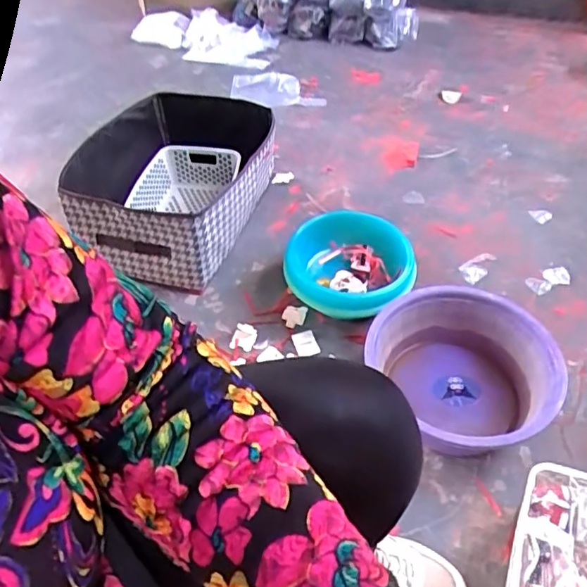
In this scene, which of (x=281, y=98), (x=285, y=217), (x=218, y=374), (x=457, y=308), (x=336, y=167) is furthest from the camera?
(x=281, y=98)

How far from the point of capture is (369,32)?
2388 millimetres

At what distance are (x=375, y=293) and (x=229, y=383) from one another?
25.75 inches

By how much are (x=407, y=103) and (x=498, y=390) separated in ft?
3.59

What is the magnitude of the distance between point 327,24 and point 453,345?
194.3cm

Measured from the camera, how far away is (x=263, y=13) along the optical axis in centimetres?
227.8

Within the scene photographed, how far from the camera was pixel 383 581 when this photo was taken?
0.25m

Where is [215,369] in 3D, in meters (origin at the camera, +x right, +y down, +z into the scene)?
(-0.048, 0.047, 0.336)

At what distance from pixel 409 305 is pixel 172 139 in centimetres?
79.5

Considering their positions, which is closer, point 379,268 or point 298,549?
point 298,549

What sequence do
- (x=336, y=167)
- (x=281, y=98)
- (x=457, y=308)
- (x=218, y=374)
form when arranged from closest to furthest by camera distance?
(x=218, y=374)
(x=457, y=308)
(x=336, y=167)
(x=281, y=98)

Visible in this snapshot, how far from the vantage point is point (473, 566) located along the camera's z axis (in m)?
0.73

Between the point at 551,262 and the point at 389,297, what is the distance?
1.336 ft

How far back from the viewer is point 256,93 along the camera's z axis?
1.87 metres

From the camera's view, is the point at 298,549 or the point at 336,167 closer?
the point at 298,549

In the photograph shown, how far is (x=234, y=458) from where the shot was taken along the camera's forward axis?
29.5cm

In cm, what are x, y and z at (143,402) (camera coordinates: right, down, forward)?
(-8.6, 6.2, 31.4)

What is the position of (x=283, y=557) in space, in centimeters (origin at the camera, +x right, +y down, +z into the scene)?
(-0.5, 12.5, 26.0)

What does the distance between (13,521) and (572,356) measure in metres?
0.95

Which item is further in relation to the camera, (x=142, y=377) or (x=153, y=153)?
(x=153, y=153)

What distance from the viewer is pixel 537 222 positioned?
1.25m

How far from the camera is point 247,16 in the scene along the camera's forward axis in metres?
2.37

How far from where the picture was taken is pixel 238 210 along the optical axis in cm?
116.5
